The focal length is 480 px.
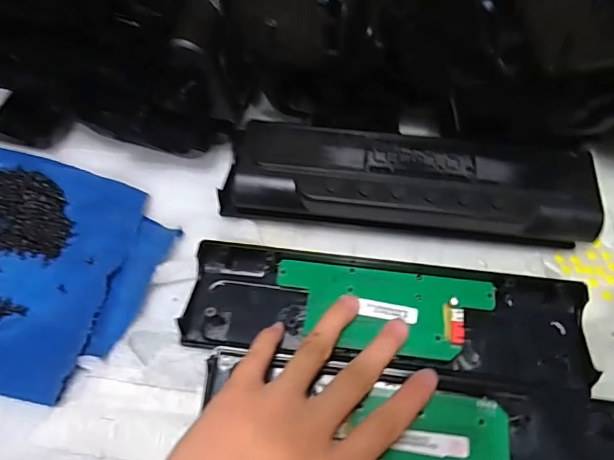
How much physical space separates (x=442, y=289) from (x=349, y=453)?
12.0 cm

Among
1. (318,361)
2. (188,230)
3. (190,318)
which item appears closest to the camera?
(318,361)

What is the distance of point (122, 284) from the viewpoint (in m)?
0.321

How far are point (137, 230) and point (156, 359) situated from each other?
0.092 meters

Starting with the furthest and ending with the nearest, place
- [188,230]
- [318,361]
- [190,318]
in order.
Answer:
[188,230] > [190,318] > [318,361]

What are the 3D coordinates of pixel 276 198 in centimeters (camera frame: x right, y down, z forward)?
(-2.1, -2.1, 32.6)

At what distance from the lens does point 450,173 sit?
0.326 meters

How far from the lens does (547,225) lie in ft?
1.019

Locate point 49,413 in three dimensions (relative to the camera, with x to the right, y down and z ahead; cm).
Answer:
(-15.0, 10.7, 28.4)

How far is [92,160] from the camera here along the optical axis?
0.370m

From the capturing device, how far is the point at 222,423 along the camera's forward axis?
234 millimetres

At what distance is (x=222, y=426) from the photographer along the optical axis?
0.763 feet

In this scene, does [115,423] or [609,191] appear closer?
[115,423]

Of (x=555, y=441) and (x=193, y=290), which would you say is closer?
(x=555, y=441)

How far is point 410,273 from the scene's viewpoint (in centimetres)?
31.5

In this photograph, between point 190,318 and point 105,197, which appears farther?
point 105,197

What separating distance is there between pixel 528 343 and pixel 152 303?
0.242 metres

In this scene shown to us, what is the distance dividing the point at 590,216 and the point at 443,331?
0.416ft

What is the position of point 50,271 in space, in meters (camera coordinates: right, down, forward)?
(-0.173, 0.028, 0.329)

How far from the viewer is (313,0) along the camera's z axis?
0.356 m

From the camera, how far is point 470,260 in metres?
0.328

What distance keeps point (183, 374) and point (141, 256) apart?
0.089 meters

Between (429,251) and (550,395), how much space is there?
0.375 feet
